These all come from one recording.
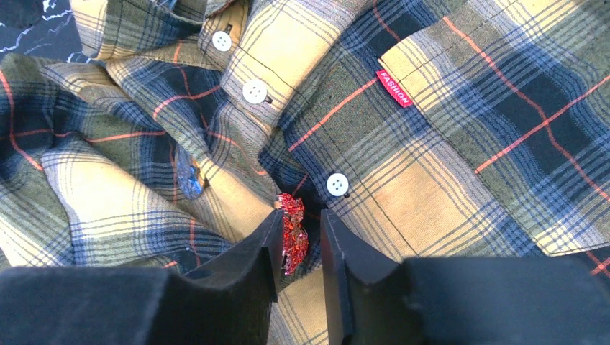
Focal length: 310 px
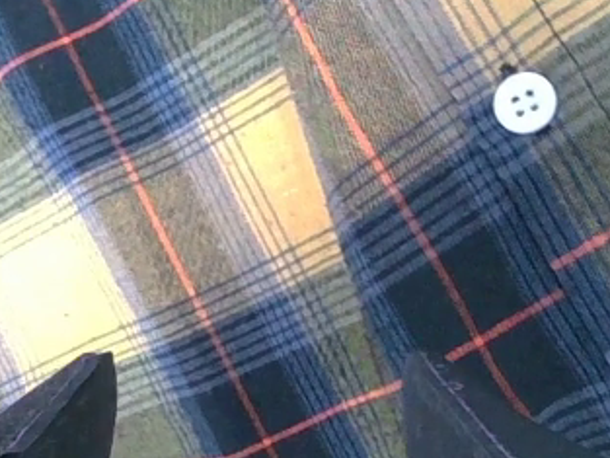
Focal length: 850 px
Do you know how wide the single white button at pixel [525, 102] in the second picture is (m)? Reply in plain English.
Just about 0.013m.
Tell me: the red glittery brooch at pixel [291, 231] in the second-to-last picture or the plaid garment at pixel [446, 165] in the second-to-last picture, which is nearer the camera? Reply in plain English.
The plaid garment, I think.
